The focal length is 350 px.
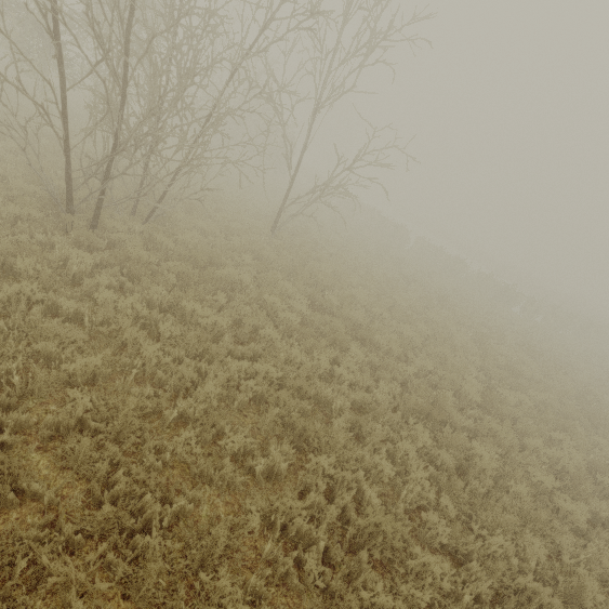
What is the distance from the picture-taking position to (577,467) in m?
8.98

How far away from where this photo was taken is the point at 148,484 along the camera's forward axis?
403cm

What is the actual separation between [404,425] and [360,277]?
9.04 metres

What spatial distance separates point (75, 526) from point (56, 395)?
5.78 ft

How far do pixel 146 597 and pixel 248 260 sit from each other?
28.2 ft

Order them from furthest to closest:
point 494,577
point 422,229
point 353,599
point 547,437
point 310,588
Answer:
point 422,229 → point 547,437 → point 494,577 → point 310,588 → point 353,599

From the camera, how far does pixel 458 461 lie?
7269 mm

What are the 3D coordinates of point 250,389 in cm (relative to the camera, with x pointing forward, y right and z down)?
(615, -95, 148)

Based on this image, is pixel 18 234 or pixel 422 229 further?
pixel 422 229

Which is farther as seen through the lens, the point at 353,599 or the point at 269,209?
the point at 269,209

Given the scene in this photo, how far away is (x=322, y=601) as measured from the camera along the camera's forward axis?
13.4 ft

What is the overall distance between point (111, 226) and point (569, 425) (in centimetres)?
1396

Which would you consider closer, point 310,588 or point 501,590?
point 310,588

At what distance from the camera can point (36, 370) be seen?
14.7 ft

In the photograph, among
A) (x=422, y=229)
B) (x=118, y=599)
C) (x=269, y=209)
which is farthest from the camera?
(x=422, y=229)

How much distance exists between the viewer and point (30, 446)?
4.20 m

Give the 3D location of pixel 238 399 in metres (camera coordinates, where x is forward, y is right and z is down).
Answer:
(5.93, -1.11, 1.58)

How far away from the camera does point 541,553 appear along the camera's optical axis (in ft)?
19.0

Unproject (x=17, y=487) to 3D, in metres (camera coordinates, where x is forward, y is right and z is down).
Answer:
(3.68, -2.96, 1.88)

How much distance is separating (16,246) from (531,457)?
39.8ft

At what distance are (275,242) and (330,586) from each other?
36.8ft
